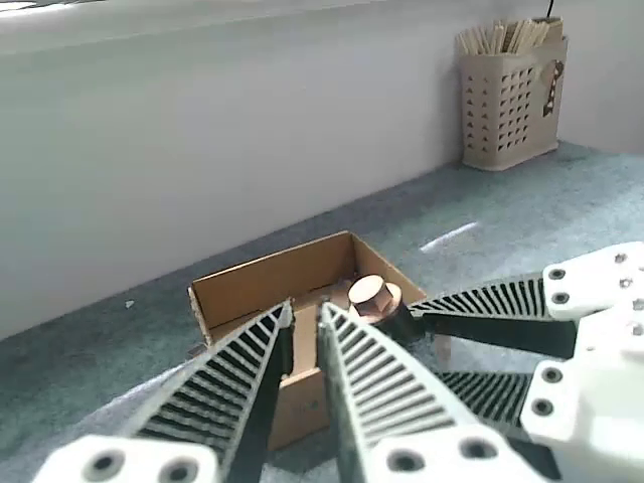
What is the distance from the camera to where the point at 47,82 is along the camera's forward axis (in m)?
0.385

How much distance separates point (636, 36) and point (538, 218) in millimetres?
490

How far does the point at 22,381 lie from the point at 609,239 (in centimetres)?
55.8

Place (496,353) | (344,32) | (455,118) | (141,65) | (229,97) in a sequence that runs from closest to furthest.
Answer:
(496,353) → (141,65) → (229,97) → (344,32) → (455,118)

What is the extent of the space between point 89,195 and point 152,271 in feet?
0.347

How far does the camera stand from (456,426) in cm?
8.1

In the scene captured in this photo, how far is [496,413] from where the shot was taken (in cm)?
13.8

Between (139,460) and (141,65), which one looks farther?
(141,65)

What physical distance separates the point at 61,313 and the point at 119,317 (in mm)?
68

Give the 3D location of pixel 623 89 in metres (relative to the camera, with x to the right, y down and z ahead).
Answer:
(0.527, -0.267, 0.792)

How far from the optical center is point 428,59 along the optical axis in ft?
1.927

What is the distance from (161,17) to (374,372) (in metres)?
0.381

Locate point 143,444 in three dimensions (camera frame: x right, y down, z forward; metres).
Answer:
(-0.030, 0.034, 0.076)

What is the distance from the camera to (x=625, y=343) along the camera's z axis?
0.118m

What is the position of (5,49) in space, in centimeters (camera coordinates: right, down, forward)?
(-23.6, -14.3, 33.6)

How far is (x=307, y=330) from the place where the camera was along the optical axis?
1.275 ft

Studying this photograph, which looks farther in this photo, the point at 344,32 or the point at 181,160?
the point at 344,32

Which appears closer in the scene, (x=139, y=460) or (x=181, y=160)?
(x=139, y=460)

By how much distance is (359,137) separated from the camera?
22.76 inches

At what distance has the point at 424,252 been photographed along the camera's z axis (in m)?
0.476

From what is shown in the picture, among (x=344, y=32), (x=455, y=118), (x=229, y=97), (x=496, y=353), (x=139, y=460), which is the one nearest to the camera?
(x=139, y=460)

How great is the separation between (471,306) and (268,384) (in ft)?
0.327

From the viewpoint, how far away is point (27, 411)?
355mm
